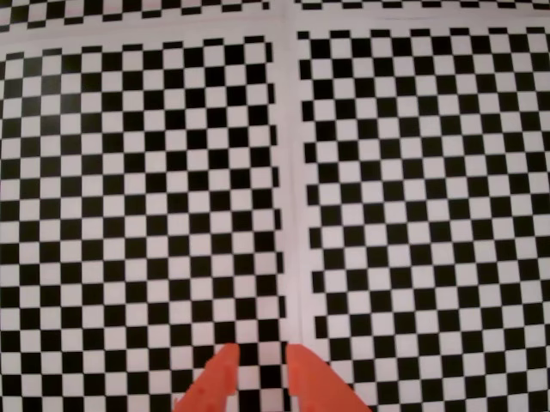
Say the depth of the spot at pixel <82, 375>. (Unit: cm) 8.8
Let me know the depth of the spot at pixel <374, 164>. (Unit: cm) 9.2
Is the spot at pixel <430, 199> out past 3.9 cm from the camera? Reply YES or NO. YES
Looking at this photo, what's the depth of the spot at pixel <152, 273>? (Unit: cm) 8.9
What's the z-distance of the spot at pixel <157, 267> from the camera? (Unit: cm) 9.0
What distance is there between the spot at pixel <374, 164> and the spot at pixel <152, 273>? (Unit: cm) 7.5
